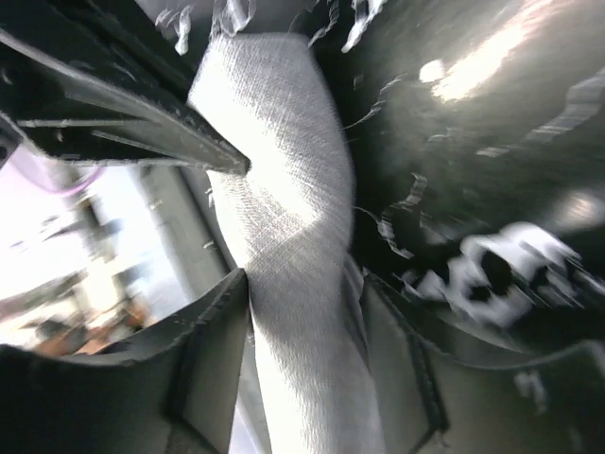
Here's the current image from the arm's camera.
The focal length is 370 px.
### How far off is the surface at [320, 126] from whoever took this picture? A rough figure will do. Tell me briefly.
The scene depth at the surface at [320, 126] is 13 centimeters.

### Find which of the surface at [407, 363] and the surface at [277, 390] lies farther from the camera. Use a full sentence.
Given the surface at [407, 363] and the surface at [277, 390], the farther one from the lens is the surface at [277, 390].

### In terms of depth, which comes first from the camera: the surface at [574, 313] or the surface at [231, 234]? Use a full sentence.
Measured from the camera, the closer of the surface at [574, 313] and the surface at [231, 234] is the surface at [574, 313].

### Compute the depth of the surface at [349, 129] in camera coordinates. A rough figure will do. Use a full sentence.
The range from the camera to the surface at [349, 129] is 14 centimeters.

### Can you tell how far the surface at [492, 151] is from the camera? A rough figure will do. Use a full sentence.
The camera is separated from the surface at [492, 151] by 10 centimeters.

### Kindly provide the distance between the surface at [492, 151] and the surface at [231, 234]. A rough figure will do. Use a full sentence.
The distance of the surface at [492, 151] from the surface at [231, 234] is about 9 centimeters.

